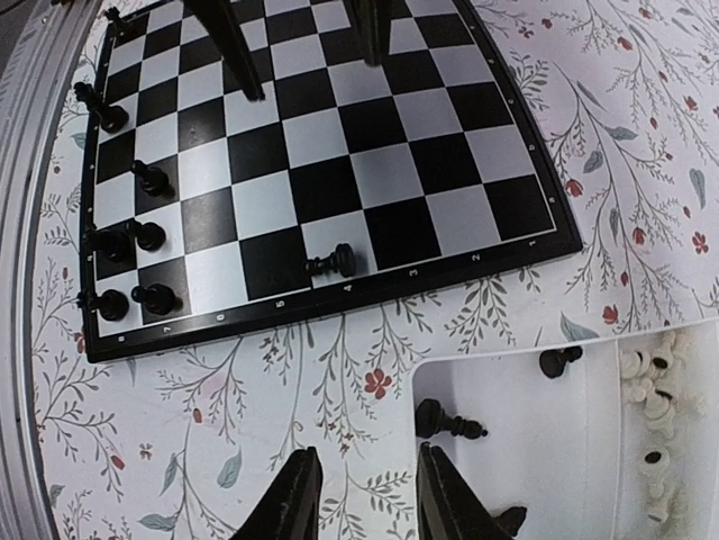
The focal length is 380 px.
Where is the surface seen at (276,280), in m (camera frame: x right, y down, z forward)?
(-0.041, 0.006, 0.182)

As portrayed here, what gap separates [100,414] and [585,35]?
43.6 cm

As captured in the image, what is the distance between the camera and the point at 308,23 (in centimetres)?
21.5

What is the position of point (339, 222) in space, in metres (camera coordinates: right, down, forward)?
(-0.010, -0.022, 0.186)

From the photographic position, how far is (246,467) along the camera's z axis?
17.9 cm

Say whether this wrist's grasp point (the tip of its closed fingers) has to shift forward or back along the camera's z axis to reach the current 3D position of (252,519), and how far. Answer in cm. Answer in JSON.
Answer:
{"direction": "back", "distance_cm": 3.2}

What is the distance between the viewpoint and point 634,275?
0.19 metres

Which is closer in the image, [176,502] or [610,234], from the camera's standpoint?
[176,502]

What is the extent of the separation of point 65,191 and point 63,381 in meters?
0.14

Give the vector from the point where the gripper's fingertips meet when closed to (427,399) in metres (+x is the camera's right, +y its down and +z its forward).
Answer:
(0.030, 0.010, 0.077)

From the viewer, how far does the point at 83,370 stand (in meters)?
0.19

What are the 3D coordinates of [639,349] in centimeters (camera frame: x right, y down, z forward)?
(15.7, 4.6, 17.3)

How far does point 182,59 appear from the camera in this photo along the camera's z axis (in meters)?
0.22

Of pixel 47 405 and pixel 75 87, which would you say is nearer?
pixel 75 87

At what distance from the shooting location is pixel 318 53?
209 millimetres

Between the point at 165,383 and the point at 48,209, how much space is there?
16.6cm

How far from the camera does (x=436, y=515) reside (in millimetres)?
70

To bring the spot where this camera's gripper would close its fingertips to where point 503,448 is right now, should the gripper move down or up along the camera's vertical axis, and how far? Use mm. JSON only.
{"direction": "down", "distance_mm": 40}

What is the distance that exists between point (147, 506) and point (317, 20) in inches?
12.72

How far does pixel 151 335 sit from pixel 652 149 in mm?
336

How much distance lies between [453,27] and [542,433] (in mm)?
247

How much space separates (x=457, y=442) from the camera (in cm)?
17.5

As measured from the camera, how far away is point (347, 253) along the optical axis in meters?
0.18

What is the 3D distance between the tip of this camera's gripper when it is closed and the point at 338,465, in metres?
0.10

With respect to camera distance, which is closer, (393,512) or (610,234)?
(393,512)
